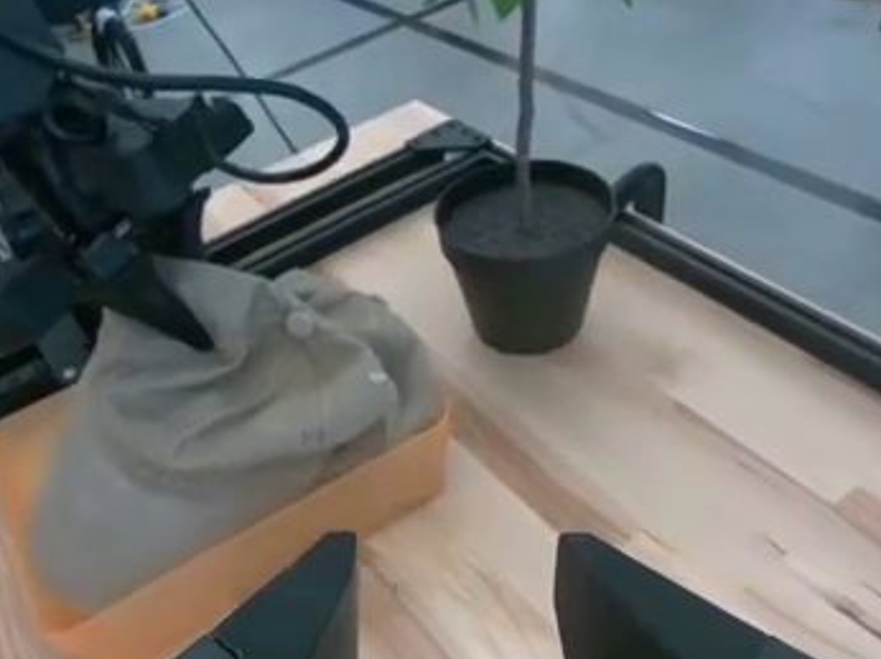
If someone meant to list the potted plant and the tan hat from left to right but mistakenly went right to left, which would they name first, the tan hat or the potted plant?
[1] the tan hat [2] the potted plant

[2]

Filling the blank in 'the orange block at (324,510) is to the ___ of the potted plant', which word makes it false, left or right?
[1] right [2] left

[1]

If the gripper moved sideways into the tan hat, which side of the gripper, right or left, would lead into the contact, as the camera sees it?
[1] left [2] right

[1]

